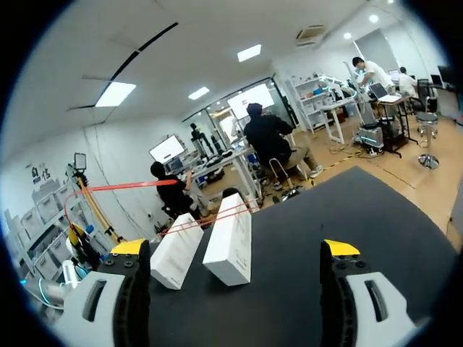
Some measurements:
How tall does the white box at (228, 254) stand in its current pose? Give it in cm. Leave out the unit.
11.2
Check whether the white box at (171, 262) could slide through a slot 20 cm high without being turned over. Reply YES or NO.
YES
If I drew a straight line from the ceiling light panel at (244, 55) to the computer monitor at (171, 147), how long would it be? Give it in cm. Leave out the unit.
276.4
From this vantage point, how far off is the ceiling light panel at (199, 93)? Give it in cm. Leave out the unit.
419.0
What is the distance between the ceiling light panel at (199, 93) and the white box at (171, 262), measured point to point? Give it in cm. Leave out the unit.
487.0
